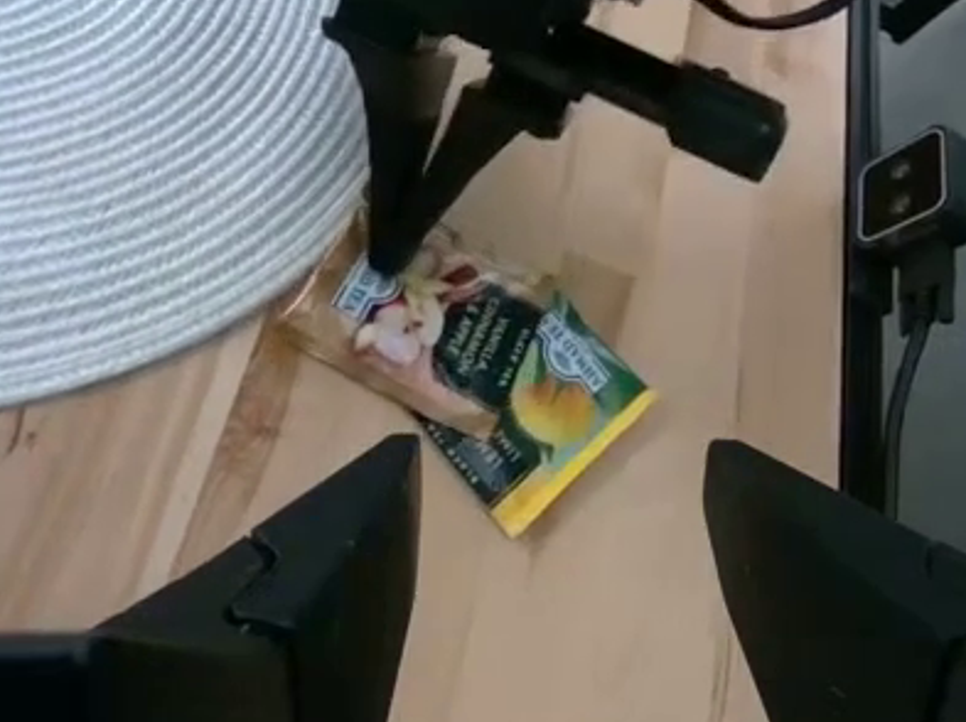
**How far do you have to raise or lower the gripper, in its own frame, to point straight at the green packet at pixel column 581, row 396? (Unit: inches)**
down by 2.3

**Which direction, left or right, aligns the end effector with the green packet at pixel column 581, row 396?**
right

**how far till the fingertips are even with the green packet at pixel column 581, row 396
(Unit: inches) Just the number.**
6.2

